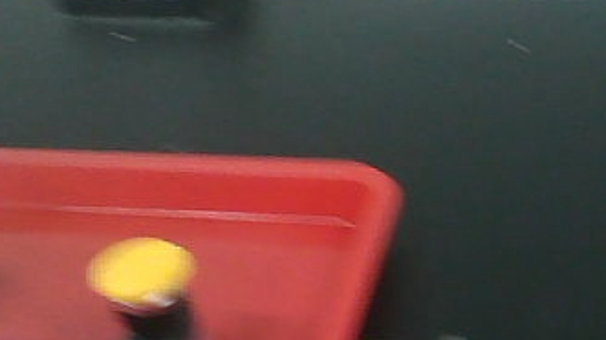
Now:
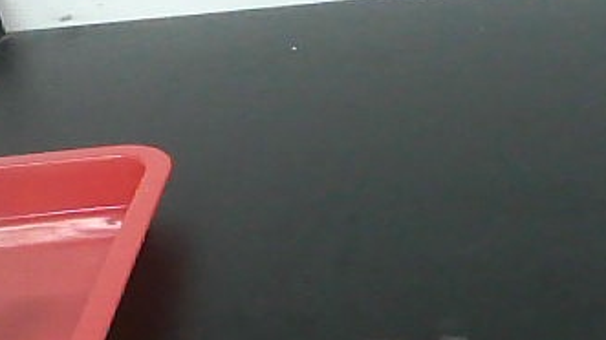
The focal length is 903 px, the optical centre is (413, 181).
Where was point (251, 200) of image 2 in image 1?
[470, 237]
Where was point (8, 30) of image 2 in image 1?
out of view
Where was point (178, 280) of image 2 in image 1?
[396, 323]
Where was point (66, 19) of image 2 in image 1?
out of view
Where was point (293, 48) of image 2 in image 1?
[520, 48]
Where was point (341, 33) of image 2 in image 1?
[570, 35]
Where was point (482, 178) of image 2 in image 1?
out of view
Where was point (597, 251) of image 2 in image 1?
out of view
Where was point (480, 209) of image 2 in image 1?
out of view
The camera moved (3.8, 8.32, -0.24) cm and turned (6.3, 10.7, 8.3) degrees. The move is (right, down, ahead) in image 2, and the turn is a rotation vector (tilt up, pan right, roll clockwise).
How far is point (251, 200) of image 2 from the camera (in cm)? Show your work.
Same point in image 1: (470, 237)
Lens distortion: small
Corrected for the turn = (470, 237) rotated by (-6.3, -10.7, -8.3) degrees = (316, 342)
Disparity in y = 342 - 200 = 142 px
Pixels from centre = 342 - 181 = 161 px
Depth = (focal length * move down - pixels from centre * move ahead) / disparity = (903 * 8.32 - 161 * (-0.24)) / 142 = (7512.96 - (-38.64)) / 142 = 7551.6 / 142 = 53.2 cm
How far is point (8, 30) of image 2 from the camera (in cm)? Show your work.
Same point in image 1: out of view, so can't triangulate
Depth: about 86.5 cm
